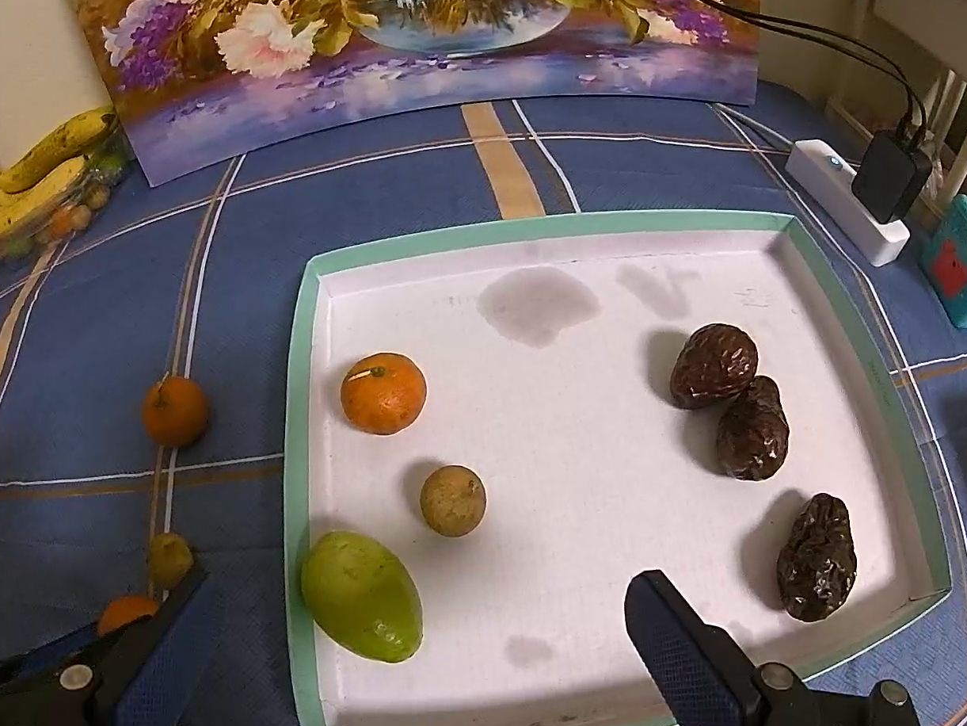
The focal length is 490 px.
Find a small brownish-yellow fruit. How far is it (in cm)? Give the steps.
Location: (453, 494)
Edges: (453, 465), (453, 536)
Apparent size = 536 - 465 = 71 px
True size: about 2.7 cm
Distance from the camera = focal length * true size / apparent size = 490 * 2.7 / 71 = 18.6 cm
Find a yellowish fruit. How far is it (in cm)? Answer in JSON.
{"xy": [171, 558], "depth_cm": 19.2}
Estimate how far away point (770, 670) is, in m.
0.06
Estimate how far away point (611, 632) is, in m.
0.17
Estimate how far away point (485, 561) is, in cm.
18.6
